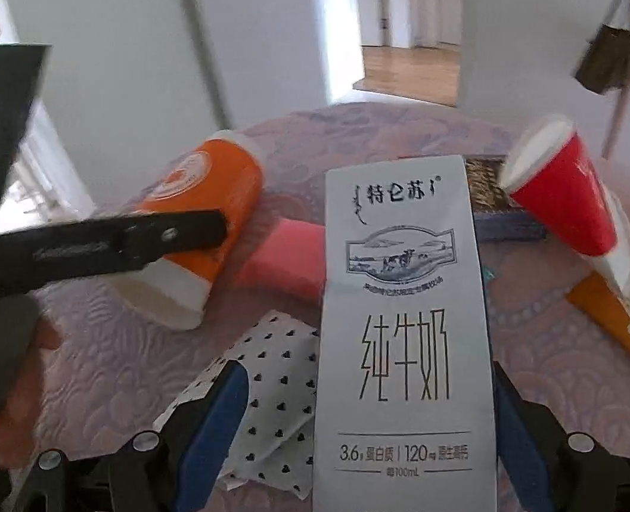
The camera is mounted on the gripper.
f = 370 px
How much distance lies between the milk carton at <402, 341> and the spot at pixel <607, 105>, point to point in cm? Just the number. 158.7
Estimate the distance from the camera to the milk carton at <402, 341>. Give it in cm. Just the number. 10.5
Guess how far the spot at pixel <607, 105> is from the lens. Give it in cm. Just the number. 102.9
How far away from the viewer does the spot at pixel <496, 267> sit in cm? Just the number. 17.4
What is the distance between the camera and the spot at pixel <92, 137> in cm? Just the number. 108.2
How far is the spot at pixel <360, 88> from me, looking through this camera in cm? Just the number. 219.0
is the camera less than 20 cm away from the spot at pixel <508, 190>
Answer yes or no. yes
